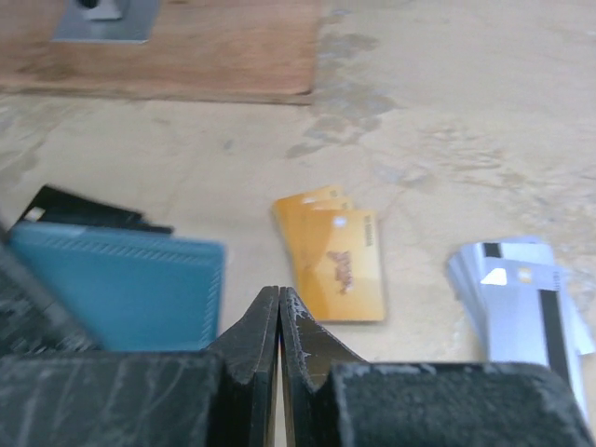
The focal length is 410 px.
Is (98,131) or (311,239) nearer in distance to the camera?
(311,239)

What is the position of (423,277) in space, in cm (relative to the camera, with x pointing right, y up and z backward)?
(9.2, -4.0, -30.2)

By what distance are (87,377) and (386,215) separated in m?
0.307

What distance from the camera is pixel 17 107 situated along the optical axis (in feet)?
1.239

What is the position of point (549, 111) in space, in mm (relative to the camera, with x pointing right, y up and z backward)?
(229, 102, -373)

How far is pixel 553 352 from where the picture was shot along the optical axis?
0.853ft

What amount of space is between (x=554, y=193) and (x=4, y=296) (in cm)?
37.1

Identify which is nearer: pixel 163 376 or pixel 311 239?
pixel 163 376

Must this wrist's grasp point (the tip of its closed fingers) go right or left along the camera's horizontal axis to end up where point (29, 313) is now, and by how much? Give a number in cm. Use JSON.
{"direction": "left", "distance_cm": 8.3}

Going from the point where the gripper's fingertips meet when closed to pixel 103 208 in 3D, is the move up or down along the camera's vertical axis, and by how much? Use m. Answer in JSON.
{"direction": "up", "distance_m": 0.040}

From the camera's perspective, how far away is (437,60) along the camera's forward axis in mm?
403

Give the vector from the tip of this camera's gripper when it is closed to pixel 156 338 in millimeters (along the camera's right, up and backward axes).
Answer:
(-47, -16, -4)

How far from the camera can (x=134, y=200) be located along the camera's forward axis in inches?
13.02

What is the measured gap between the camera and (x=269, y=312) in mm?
112

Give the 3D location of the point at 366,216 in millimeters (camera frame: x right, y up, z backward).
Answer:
(52, 5, -309)

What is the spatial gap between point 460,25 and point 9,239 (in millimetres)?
451

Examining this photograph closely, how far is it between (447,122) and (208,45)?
24.1cm

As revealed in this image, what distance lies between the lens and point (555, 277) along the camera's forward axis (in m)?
0.283

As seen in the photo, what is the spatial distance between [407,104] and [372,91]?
0.113ft

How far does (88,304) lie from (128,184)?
21.7cm

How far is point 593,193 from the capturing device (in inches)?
13.16

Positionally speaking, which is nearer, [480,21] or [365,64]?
[365,64]

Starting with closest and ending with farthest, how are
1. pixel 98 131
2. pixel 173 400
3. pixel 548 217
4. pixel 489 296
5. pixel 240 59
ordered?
pixel 173 400 → pixel 489 296 → pixel 548 217 → pixel 98 131 → pixel 240 59

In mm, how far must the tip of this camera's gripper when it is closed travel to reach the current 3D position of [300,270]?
144

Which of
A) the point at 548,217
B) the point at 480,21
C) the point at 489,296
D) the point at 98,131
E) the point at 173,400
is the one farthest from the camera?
the point at 480,21

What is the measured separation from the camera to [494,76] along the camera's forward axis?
1.290 ft

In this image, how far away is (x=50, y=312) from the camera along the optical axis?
5.24 inches
